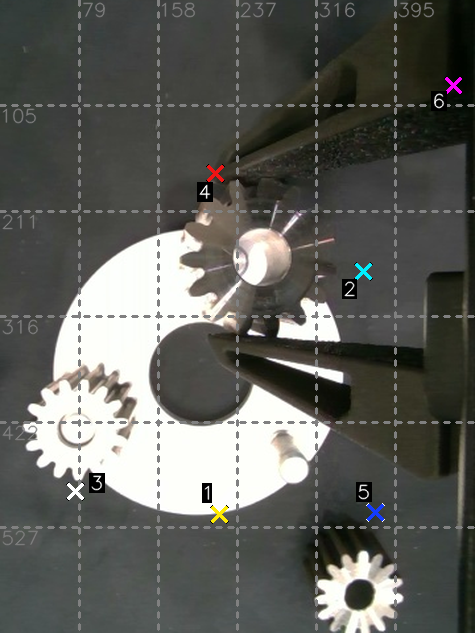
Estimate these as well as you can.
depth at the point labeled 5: 22.7 centimetres
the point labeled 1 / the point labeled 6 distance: 21.0 centimetres
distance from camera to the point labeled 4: 11.2 centimetres
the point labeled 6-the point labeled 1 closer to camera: the point labeled 6
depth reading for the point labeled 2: 21.7 centimetres
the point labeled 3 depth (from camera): 20.9 centimetres
